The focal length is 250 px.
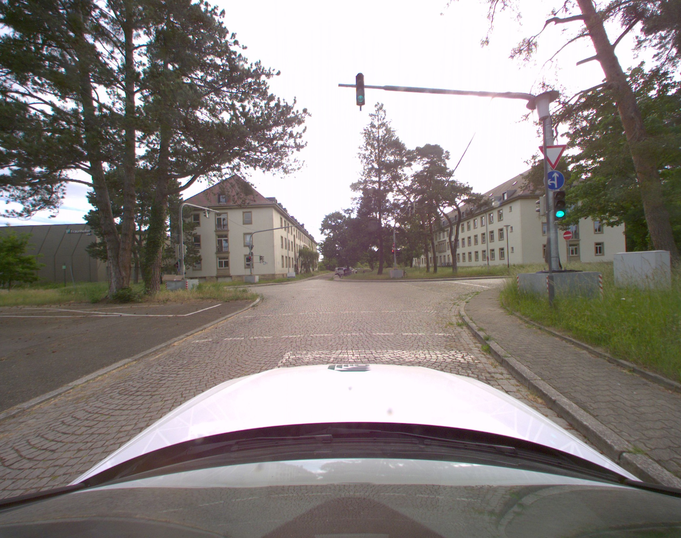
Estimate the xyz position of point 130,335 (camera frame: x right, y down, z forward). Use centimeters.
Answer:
(-544, 170, 647)

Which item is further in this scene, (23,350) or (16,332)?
(16,332)

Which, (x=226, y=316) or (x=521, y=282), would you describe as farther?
(x=226, y=316)

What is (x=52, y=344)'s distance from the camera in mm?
5666

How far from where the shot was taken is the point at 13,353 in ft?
16.7

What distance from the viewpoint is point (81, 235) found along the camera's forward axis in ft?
134

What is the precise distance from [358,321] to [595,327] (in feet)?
16.0

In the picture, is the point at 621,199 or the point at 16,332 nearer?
the point at 16,332

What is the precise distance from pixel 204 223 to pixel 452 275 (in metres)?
37.5

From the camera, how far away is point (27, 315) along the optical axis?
935 cm

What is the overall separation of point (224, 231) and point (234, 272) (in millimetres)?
6606

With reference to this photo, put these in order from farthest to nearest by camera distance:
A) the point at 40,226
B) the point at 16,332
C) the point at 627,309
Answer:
the point at 40,226 > the point at 16,332 > the point at 627,309

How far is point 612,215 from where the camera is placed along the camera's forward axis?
17.5m

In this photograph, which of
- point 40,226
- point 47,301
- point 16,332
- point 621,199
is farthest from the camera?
point 40,226

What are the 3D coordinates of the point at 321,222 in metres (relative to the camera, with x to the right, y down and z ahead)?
(-4.83, -9.23, 52.78)

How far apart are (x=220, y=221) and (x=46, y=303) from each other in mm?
32716

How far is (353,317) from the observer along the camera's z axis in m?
7.67

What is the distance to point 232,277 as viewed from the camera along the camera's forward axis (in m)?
40.7

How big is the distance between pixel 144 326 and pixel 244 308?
3.54 m

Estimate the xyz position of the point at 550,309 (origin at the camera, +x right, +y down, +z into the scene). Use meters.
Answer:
(4.65, 0.93, 5.76)

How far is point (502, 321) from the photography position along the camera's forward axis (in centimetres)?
638

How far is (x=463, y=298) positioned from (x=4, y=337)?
15088mm

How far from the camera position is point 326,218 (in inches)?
1994
